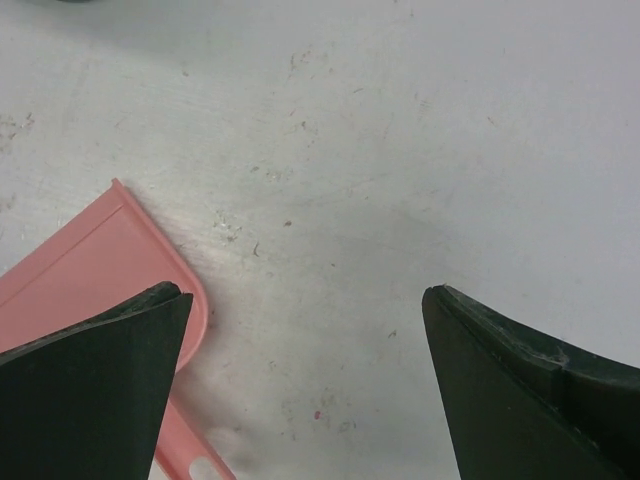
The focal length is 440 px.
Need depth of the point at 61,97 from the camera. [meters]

Approximately 0.297 m

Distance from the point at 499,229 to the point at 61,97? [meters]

Approximately 0.329 m

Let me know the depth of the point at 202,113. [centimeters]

Approximately 30.8 cm

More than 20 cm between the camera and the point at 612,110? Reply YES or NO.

YES

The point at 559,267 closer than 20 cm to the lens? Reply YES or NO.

NO

